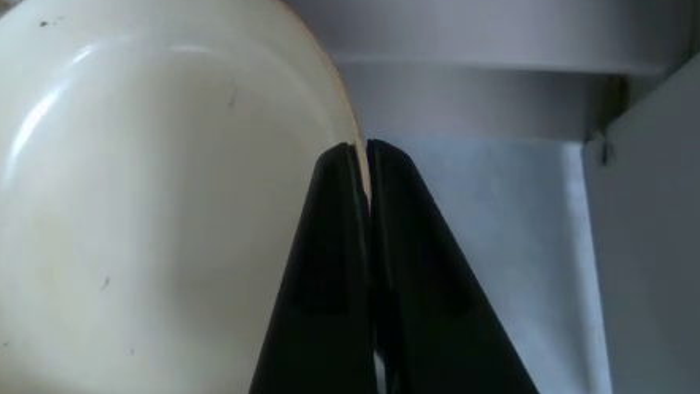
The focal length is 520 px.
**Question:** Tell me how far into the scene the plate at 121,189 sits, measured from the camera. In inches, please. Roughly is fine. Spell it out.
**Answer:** Seven inches

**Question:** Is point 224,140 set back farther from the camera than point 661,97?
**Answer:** No

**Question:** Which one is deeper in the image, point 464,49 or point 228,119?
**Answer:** Point 464,49

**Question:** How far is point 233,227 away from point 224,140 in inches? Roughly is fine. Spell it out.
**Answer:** One inch

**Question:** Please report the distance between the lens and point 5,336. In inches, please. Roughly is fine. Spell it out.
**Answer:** Seven inches

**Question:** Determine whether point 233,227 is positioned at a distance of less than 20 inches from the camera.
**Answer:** Yes

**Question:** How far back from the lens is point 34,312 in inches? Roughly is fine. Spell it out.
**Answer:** Seven inches

